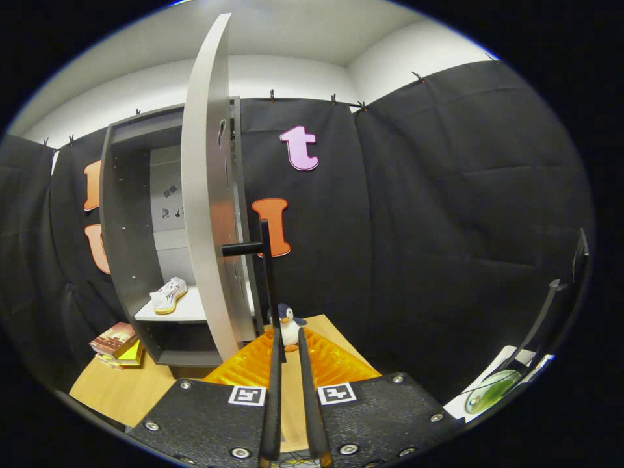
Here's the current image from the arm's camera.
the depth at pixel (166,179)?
Approx. 22.4 cm
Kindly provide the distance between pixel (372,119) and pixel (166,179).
Approx. 42.5 cm
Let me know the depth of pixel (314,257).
Approx. 42.1 cm
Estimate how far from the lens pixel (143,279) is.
Approx. 17.7 cm
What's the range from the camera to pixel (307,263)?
Approx. 41.7 cm
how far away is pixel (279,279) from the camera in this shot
Approx. 40.1 cm
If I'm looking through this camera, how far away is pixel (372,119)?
Approx. 39.6 cm
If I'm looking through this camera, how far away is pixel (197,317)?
Approx. 15.7 cm
